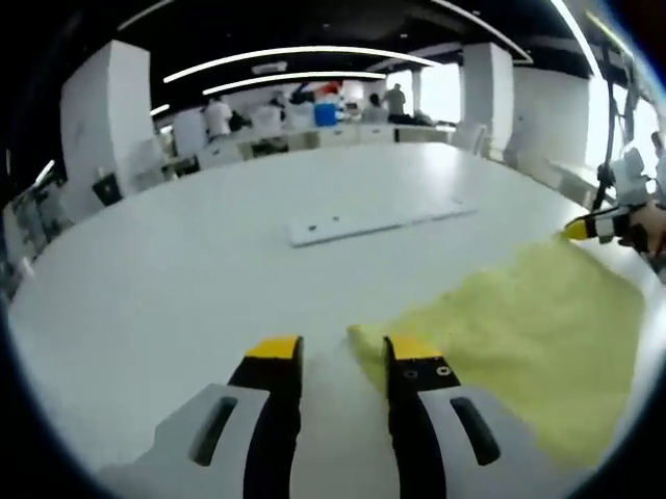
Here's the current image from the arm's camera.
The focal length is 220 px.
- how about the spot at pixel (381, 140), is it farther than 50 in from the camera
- Yes
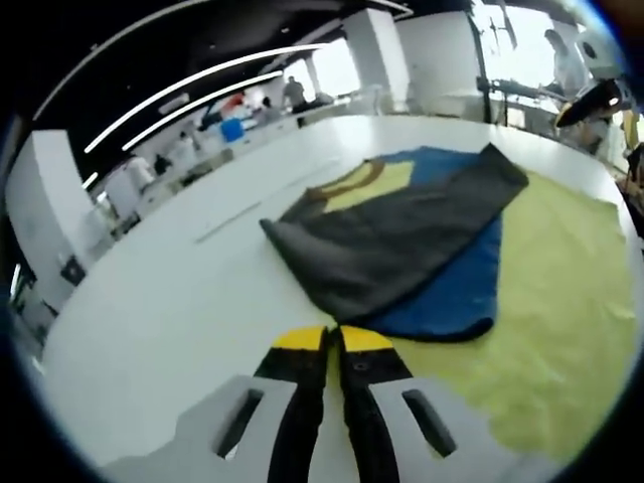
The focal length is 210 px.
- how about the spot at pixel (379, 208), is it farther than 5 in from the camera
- Yes
